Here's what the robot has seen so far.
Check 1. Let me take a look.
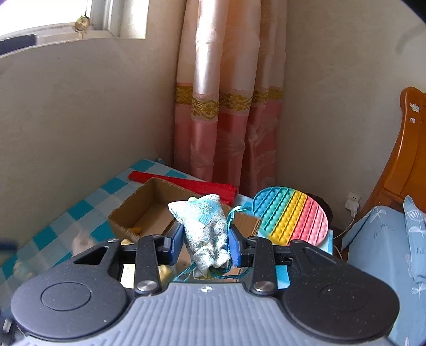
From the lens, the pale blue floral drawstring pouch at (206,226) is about 13 centimetres away.
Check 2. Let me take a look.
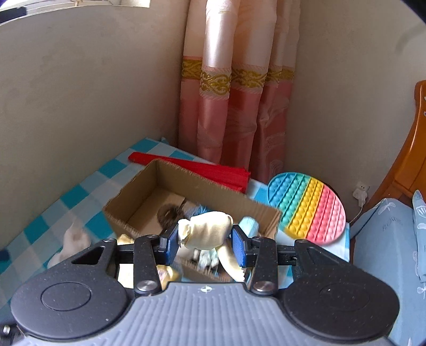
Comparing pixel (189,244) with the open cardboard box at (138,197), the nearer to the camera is pixel (189,244).
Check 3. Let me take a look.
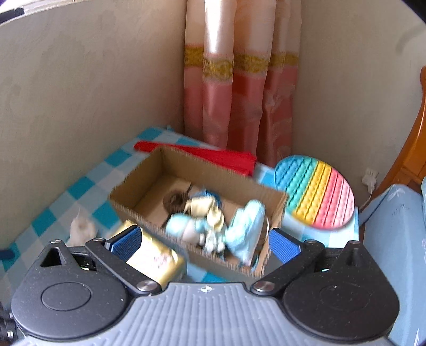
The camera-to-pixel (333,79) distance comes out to 69 centimetres.
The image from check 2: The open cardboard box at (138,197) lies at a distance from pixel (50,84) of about 26 centimetres.
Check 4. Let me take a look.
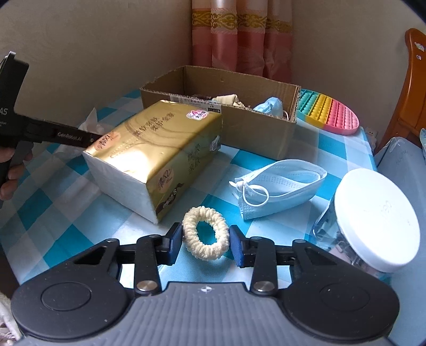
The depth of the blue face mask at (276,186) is 17 centimetres.
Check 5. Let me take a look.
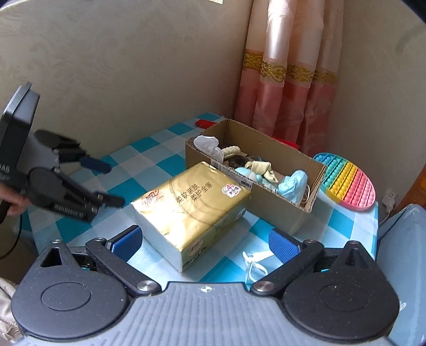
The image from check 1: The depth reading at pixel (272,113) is 87 centimetres.
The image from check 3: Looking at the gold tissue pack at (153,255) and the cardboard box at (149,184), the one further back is the cardboard box.
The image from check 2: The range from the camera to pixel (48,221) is 29 centimetres.
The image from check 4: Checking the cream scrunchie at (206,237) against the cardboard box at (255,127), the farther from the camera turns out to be the cardboard box.
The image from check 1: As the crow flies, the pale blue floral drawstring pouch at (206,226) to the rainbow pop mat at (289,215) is 35 centimetres.
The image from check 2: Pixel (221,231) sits 13 centimetres from the camera.
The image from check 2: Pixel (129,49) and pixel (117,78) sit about 7 centimetres from each other.
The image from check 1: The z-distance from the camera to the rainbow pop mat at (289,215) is 42 centimetres.
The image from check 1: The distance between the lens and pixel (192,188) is 47 centimetres.
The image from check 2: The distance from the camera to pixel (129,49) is 33 centimetres.
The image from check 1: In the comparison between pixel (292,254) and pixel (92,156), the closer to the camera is pixel (292,254).
